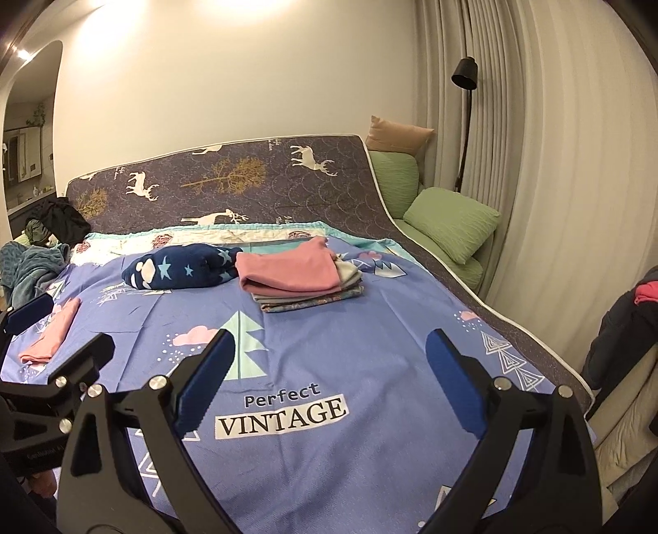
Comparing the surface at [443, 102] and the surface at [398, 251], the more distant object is the surface at [443, 102].
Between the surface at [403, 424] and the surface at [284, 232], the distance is 88 cm.
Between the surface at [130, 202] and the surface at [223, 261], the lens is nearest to the surface at [223, 261].
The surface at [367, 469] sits 20 cm from the camera.
